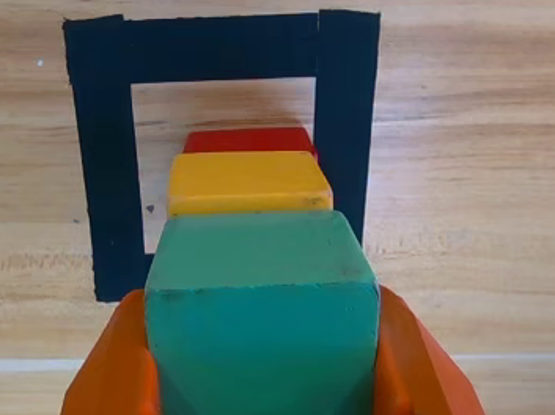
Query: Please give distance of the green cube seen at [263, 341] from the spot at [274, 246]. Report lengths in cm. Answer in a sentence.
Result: The distance separating the green cube seen at [263, 341] and the spot at [274, 246] is roughly 2.1 cm.
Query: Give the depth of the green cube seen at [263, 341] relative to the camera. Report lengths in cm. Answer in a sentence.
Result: Measured from the camera, the green cube seen at [263, 341] is 11.2 cm away.
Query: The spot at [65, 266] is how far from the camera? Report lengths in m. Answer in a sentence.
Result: The spot at [65, 266] has a depth from the camera of 0.231 m.
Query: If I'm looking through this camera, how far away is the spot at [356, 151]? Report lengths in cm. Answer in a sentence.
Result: From the viewpoint of this photo, the spot at [356, 151] is 22.4 cm away.
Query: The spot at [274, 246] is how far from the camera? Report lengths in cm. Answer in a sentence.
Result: From where the picture was taken, the spot at [274, 246] is about 12.4 cm away.
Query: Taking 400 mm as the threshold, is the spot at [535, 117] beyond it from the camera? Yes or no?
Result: no
